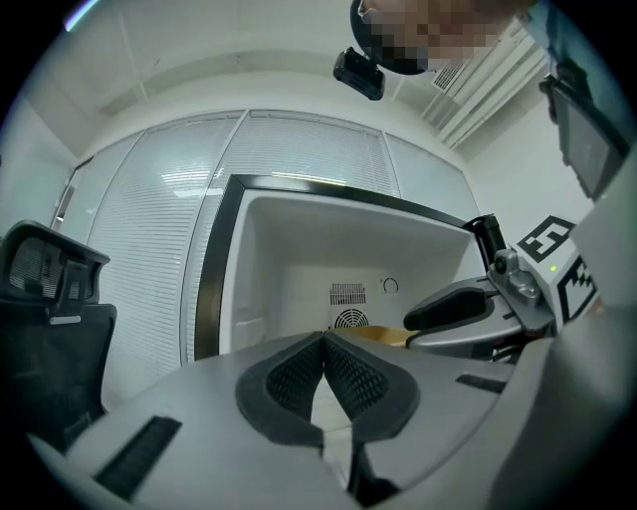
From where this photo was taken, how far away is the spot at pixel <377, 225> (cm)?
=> 19.1 centimeters
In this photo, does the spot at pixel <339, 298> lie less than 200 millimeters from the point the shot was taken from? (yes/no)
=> no
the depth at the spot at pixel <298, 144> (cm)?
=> 79.1 centimeters
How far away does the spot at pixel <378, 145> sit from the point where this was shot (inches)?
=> 36.6 inches
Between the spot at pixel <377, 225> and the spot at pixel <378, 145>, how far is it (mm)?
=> 1130 millimeters
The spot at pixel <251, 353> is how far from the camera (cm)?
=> 7.3 centimeters
